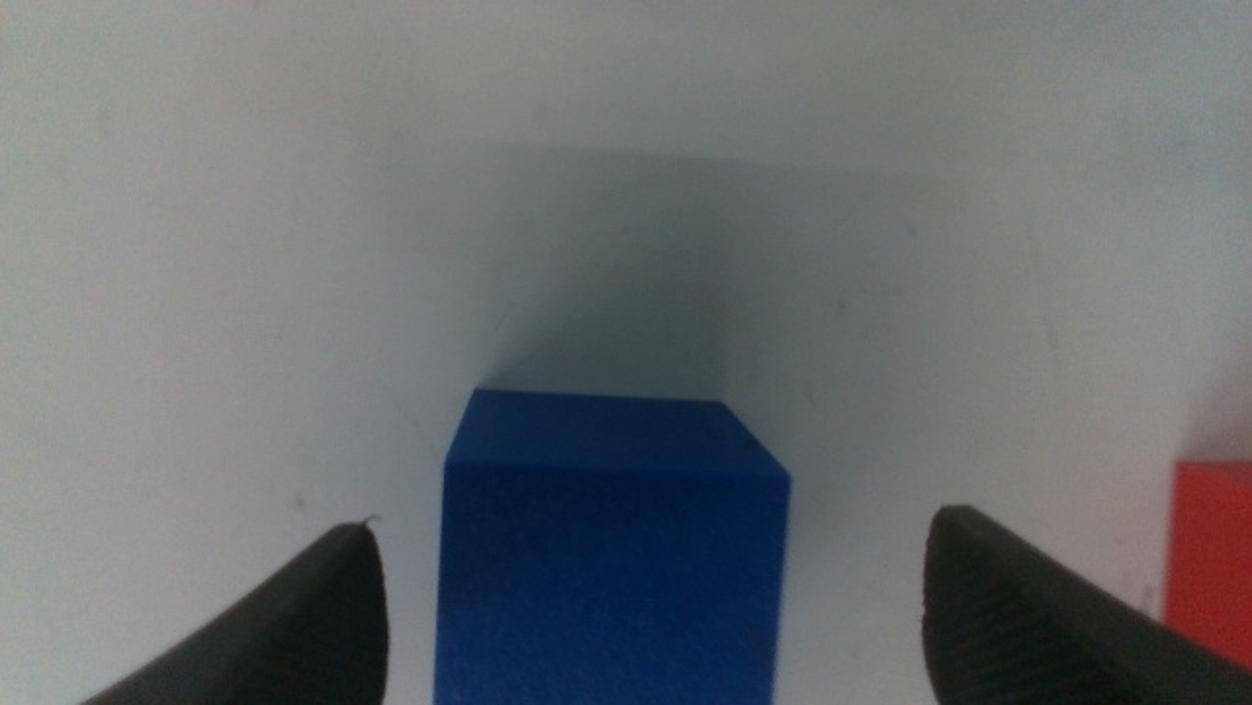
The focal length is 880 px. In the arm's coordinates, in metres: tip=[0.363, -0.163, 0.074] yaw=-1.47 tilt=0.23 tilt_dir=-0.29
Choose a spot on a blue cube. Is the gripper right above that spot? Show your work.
Blue cube: at (615, 496)
Spot straight below the gripper: (660, 559)
Gap right in the picture ≈ -0.005 m
Gap up in the picture ≈ 0.009 m
Picture right, in the arm's axes = (cos(yaw), sin(yaw)) = (cos(-1.47), sin(-1.47)) = (0.101, -0.995)
Picture up, in the arm's axes = (-sin(yaw), cos(yaw)) = (0.995, 0.101)
Move = gap right · picture right + gap up · picture up = -0.005 · (0.101, -0.995) + 0.009 · (0.995, 0.101) = (0.008, 0.006) m
New position = tip + move = (0.363, -0.163) + (0.008, 0.006) = (0.371, -0.157) m
Distance to move = √(0.008² + 0.006²) = 0.010 m
Lined up (within 0.02 m)? 0.010 < 0.02, so yes
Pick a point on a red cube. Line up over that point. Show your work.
Red cube: at (1209, 537)
Spot straight below the gripper: (660, 559)
Gap right in the picture ≈ 0.112 m
Gap up in the picture ≈ -0.020 m (as if seen from straight overhead; perspective puts the point's pixel above the landing spot)
Picture right, in the arm's axes = (cos(yaw), sin(yaw)) = (cos(-1.47), sin(-1.47)) = (0.101, -0.995)
Picture up, in the arm's axes = (-sin(yaw), cos(yaw)) = (0.995, 0.101)
Move = gap right · picture right + gap up · picture up = 0.112 · (0.101, -0.995) + (-0.020) · (0.995, 0.101) = (-0.009, -0.113) m
New position = tip + move = (0.363, -0.163) + (-0.009, -0.113) = (0.354, -0.276) m
Distance to move = √((-0.009)² + (-0.113)²) = 0.113 m
Lined up before moving (within 0.02 m)? 0.113 ≥ 0.02, so no
